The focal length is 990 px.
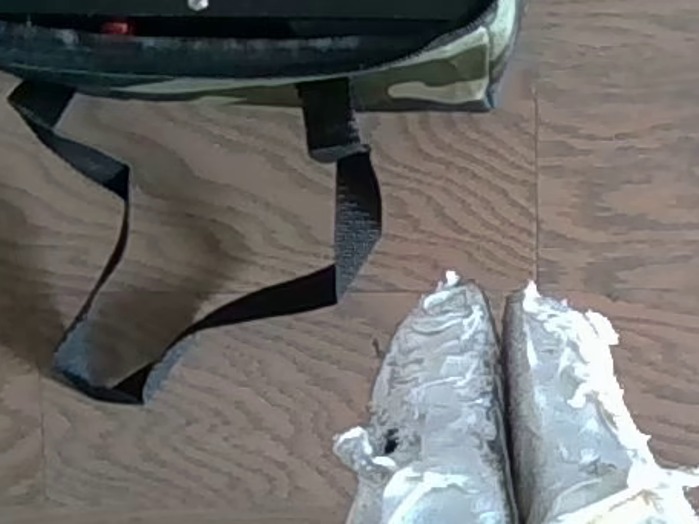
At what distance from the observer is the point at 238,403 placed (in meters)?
0.599

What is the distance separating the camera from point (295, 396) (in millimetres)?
594

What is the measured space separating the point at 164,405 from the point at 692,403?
1.035 ft

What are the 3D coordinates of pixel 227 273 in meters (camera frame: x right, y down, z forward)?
(-0.072, 0.009, 0.603)

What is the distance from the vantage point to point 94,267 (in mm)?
615

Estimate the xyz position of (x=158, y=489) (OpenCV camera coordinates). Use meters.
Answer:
(-0.117, 0.141, 0.603)

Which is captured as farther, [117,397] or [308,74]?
[117,397]

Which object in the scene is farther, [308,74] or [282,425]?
[282,425]

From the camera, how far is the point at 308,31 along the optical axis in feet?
1.527

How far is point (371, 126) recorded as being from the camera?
59.9 cm

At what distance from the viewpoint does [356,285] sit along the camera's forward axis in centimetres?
59.3

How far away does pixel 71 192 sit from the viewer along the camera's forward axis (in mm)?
619

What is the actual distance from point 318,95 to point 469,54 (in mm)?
72

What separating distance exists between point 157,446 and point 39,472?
0.254ft

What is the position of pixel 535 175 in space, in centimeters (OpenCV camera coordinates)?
(10.9, -4.9, 58.3)

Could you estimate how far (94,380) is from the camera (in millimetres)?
607

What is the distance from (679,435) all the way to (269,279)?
26.0 centimetres

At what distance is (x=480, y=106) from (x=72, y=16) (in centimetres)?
22.4

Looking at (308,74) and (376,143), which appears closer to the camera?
(308,74)

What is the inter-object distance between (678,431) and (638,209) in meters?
0.132

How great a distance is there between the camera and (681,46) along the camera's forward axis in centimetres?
57.7
